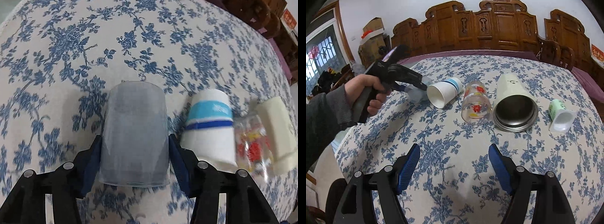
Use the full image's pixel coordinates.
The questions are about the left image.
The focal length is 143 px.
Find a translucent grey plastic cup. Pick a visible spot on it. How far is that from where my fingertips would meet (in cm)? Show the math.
Where the fingertips would meet: at (135, 138), depth ~ 13.1 cm
Translucent grey plastic cup: at (134, 134), depth ~ 9.8 cm
Ahead = object depth - fingertip depth = 9.8 - 13.1 = -3.3 cm
Right of the fingertips ~ 0.0 cm
Down from the fingertips ~ -1.2 cm
Total distance = sqrt(ahead**2 + right**2 + down**2) = sqrt((-3.3)**2 + 0.0**2 + (-1.2)**2) = 3.5 cm
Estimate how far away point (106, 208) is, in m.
0.125
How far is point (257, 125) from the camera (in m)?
0.143
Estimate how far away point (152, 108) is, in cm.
10.7
